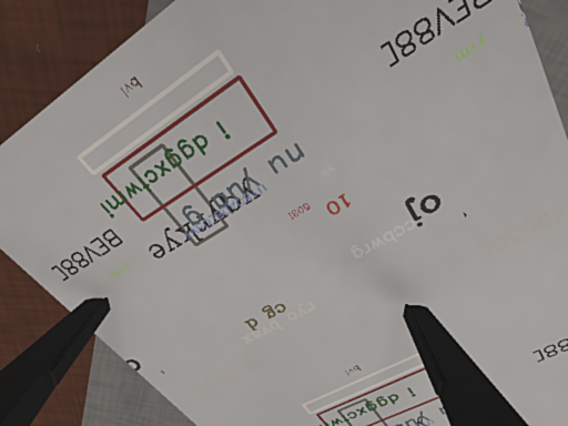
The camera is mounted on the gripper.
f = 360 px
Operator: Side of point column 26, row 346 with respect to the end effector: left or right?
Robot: left
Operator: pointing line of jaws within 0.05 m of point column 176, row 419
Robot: No.
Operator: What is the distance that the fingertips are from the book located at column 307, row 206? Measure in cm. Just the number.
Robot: 3.8
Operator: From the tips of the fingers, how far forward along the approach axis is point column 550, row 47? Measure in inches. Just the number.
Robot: 0.8
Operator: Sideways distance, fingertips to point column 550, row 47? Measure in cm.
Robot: right by 8.5
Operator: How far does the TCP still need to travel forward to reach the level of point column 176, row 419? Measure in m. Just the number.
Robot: 0.019
